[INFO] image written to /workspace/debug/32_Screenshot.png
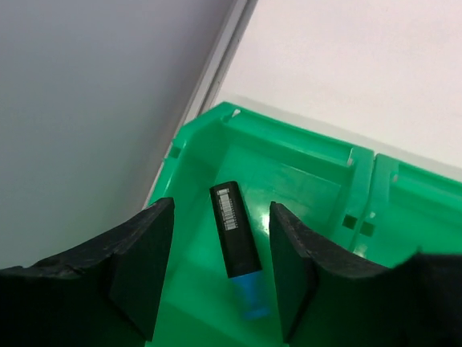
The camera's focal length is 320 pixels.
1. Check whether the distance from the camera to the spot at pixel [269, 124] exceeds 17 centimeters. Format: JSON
{"value": true}
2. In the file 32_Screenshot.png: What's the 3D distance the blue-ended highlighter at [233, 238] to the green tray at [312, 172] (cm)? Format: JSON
{"value_cm": 7.9}
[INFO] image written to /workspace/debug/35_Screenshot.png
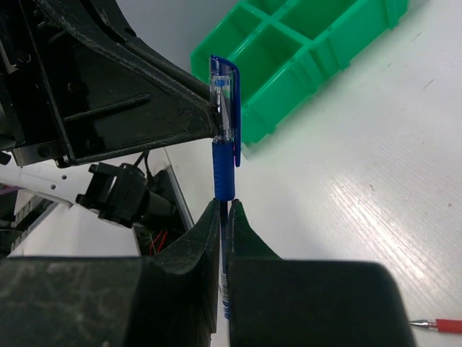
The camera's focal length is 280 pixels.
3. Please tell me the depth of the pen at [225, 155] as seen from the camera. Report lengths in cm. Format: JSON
{"value_cm": 12.9}
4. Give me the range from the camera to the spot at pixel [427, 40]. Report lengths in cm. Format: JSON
{"value_cm": 37.9}
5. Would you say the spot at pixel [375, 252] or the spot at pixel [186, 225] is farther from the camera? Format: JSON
{"value": "spot at pixel [186, 225]"}
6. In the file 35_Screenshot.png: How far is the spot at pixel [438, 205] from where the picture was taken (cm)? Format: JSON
{"value_cm": 29.1}
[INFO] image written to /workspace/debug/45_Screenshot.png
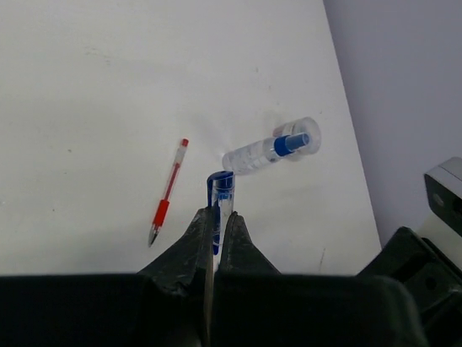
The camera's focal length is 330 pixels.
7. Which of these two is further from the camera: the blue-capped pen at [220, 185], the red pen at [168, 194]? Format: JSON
{"value": "red pen"}
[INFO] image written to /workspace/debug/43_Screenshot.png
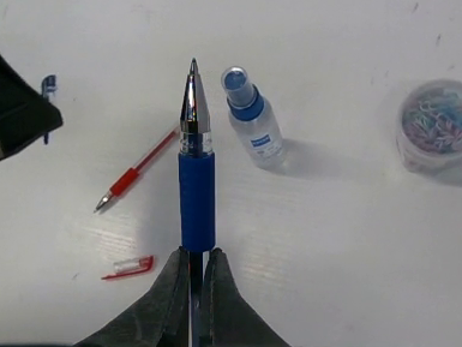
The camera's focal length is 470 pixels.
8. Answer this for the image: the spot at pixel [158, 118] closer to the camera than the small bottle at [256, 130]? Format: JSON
{"value": false}
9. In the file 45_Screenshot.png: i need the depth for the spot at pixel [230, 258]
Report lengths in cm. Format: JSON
{"value_cm": 9.1}
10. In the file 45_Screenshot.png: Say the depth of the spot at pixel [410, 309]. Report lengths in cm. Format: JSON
{"value_cm": 3.2}
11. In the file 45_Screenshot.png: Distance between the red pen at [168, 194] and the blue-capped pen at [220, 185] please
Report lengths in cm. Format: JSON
{"value_cm": 25.4}
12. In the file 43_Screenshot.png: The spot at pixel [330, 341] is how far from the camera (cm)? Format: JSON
{"value_cm": 35.4}
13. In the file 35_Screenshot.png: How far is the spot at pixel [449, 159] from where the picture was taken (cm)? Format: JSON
{"value_cm": 30.4}
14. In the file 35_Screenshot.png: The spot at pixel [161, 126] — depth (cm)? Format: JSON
{"value_cm": 13.3}
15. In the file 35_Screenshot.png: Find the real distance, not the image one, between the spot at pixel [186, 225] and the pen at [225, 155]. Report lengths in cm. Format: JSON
{"value_cm": 36.0}
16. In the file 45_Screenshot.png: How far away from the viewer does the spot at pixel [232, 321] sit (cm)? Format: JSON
{"value_cm": 3.1}
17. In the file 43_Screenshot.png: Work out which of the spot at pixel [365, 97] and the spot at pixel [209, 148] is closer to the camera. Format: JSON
{"value": "spot at pixel [209, 148]"}
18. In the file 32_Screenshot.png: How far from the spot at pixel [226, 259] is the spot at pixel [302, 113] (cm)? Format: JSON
{"value_cm": 13.6}
